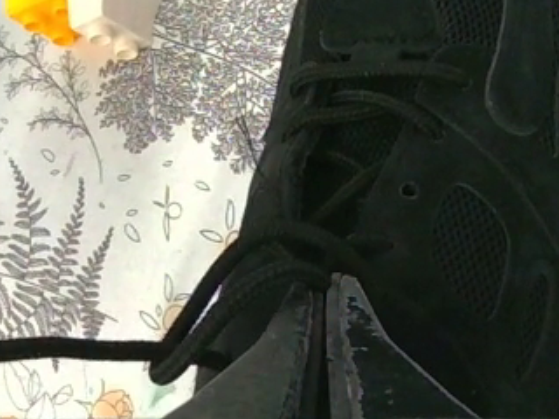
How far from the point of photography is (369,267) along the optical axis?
15.8cm

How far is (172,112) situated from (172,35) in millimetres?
33

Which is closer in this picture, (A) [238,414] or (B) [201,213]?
(A) [238,414]

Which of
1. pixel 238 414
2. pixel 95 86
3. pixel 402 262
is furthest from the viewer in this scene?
pixel 95 86

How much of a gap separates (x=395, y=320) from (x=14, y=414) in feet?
0.70

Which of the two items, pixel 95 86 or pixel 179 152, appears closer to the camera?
pixel 179 152

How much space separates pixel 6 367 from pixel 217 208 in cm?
11.6

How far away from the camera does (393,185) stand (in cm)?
16.7

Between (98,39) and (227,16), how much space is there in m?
0.05

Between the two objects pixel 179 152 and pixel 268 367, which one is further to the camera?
pixel 179 152

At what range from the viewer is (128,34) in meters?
0.30

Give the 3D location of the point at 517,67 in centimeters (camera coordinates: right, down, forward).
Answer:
(5.7, -3.4, 17.7)

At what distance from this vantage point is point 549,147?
0.574ft

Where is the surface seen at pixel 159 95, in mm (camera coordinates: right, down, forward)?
(-48, -46, 309)

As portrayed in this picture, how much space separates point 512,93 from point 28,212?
226mm

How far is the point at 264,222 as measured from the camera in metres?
0.17

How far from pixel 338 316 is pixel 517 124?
0.08 m

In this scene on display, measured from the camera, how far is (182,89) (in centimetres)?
30.3

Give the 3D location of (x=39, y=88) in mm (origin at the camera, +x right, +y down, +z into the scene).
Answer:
(-106, -54, 341)

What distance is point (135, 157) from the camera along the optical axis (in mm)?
308

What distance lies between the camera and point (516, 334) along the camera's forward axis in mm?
159

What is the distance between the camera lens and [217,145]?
0.29m

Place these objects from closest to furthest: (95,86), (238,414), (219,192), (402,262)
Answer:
(238,414) < (402,262) < (219,192) < (95,86)
